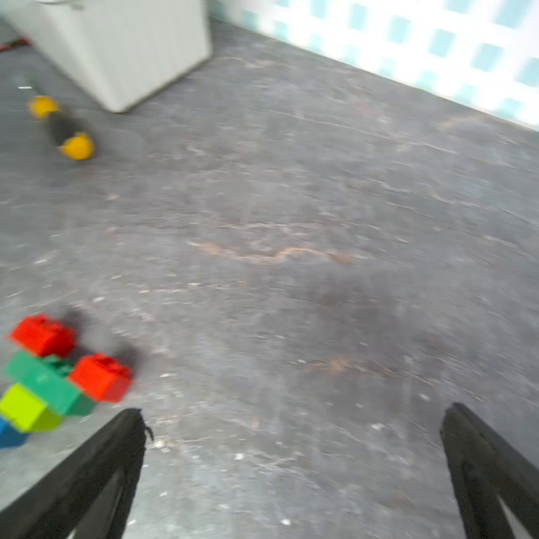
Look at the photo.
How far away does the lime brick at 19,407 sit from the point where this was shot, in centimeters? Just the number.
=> 22.1
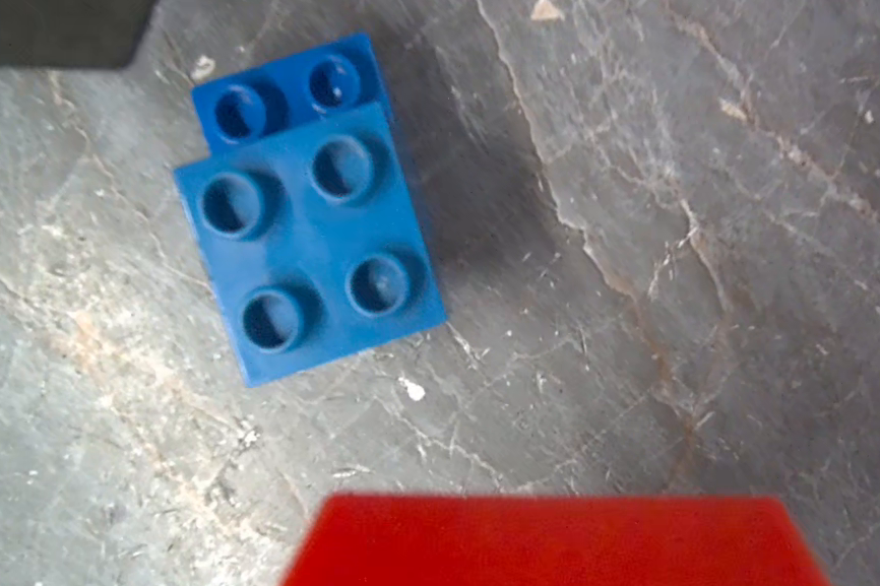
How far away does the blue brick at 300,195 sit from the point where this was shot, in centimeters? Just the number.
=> 10.4
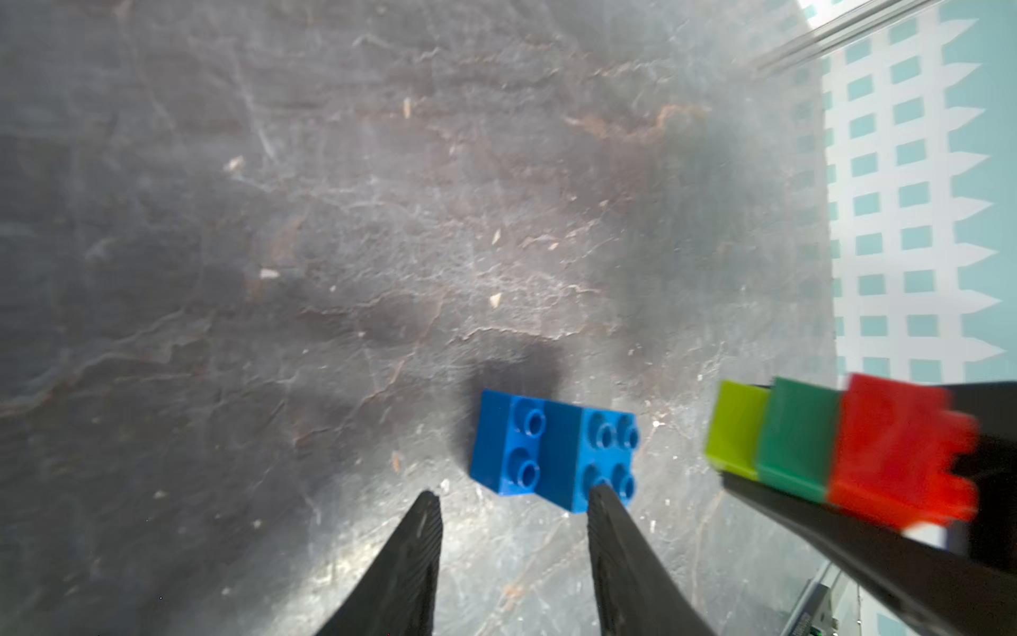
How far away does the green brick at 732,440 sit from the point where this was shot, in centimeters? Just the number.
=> 13.8
